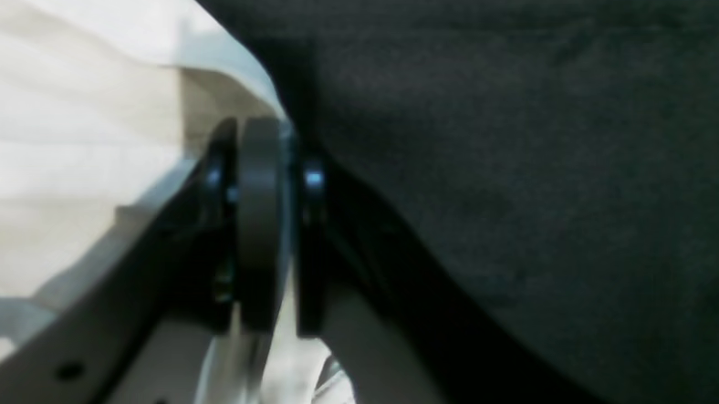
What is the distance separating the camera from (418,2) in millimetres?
144

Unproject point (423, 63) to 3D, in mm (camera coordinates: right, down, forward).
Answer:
(18, -41, 151)

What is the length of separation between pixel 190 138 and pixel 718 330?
22.2 centimetres

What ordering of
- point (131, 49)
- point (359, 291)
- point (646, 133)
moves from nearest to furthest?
point (359, 291) < point (131, 49) < point (646, 133)

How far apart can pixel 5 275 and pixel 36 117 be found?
0.172 ft

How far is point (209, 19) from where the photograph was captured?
0.128 metres

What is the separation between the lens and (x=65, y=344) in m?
0.058

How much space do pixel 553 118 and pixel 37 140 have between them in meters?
0.156

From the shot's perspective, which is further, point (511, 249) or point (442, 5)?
point (511, 249)

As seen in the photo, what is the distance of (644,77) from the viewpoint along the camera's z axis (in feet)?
0.566

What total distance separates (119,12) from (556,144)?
0.452 ft

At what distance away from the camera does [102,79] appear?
0.128m

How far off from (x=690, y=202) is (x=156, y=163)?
0.184m

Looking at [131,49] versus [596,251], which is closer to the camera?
[131,49]

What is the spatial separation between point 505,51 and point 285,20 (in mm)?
66

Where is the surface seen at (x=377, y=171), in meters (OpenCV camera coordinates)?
(0.005, -0.009, 0.160)

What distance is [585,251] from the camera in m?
0.194

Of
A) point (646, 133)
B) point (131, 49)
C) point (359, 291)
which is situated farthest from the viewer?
point (646, 133)

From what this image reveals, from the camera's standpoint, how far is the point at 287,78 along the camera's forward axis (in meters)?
0.142

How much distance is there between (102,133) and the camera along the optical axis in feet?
0.435

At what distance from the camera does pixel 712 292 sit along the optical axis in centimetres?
21.8

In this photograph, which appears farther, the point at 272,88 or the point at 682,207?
the point at 682,207

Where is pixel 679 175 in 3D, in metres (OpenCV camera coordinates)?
(0.107, -0.009, 0.191)
